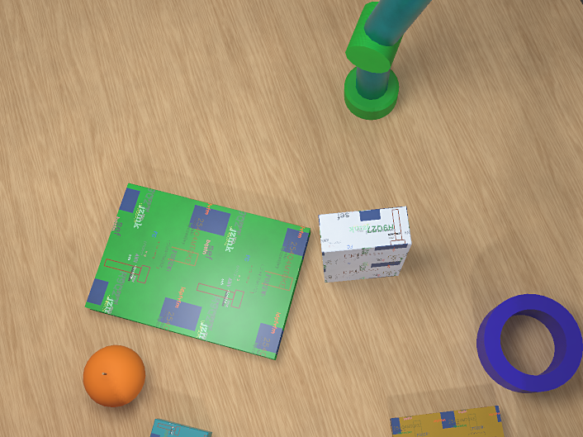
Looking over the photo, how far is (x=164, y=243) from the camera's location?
0.904 m

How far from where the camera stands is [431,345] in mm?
869

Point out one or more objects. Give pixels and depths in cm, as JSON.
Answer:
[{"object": "box", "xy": [364, 244], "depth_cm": 73.3}, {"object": "book", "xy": [200, 270], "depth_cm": 89.1}]

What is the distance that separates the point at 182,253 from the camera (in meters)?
0.899

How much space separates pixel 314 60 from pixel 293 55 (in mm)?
30

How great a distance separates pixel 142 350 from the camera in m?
0.890

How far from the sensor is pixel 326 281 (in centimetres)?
88.9

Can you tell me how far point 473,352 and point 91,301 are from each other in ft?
1.574

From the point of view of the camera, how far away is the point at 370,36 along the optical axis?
30.81 inches

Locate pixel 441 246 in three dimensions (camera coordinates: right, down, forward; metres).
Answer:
(0.192, 0.036, 0.902)

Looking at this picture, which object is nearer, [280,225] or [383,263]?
[383,263]

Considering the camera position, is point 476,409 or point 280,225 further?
point 280,225

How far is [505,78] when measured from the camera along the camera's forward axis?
960 mm

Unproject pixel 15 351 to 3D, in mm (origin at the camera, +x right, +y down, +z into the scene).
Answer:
(-351, 169, 900)

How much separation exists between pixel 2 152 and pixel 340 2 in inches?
20.47

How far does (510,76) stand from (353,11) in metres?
0.238

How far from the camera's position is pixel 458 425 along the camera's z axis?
0.825 metres
